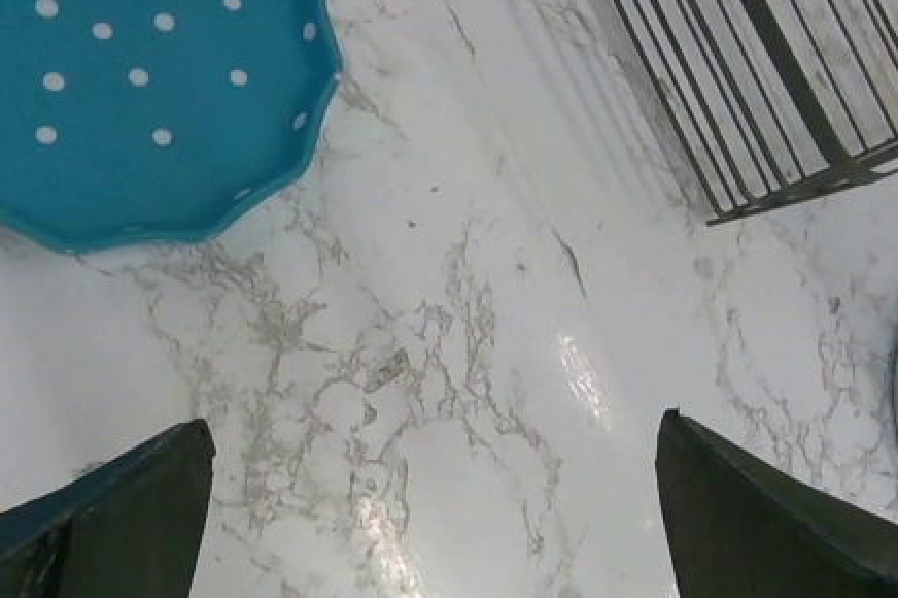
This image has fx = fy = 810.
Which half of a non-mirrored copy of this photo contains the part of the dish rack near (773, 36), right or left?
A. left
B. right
B. right
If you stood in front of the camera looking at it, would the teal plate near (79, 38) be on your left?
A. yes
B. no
B. no
